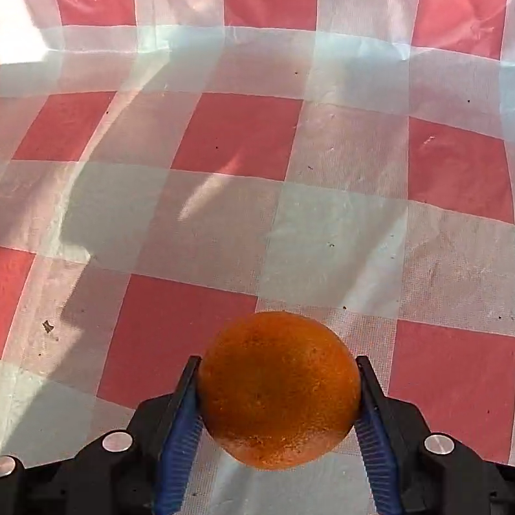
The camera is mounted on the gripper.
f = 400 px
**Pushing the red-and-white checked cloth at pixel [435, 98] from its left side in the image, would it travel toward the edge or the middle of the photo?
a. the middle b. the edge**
b.

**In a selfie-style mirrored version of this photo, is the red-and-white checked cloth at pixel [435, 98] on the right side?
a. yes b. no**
b.

